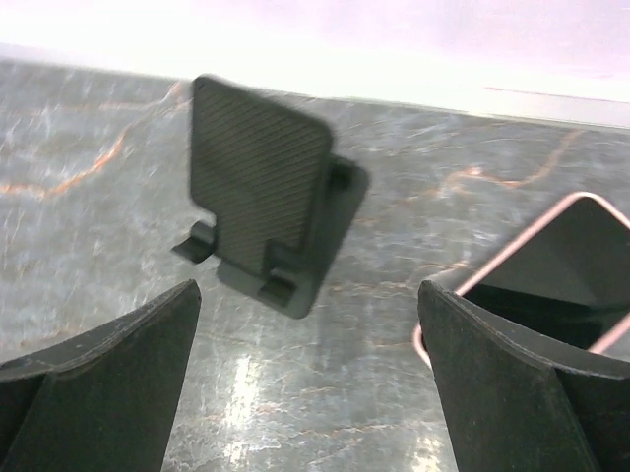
tool tip to the pink-cased phone near (611, 336) along axis ... 1.8cm
the pink-cased phone near (611, 336) lateral offset ... Right by 17.7cm
the phone stand near (283, 197) distance (gripper tips) ... 4.8cm
